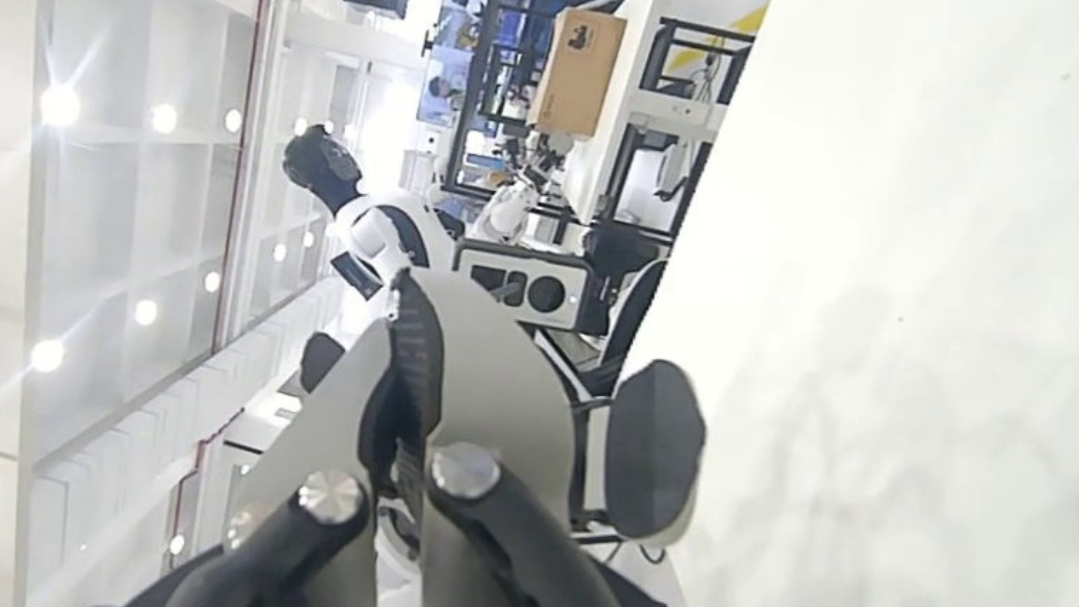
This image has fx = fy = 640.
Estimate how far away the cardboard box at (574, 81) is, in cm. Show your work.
Real size ≈ 32.1 cm
Edges: (560, 132), (594, 11)
Size in pixels = √((594 − 560)² + (132 − 11)²) = 126 px
Depth = focal length × real size / size in pixels = 640 × 32.1 / 126 = 163.0 cm
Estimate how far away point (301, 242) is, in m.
6.292
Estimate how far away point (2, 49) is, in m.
3.182
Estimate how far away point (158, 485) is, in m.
4.896
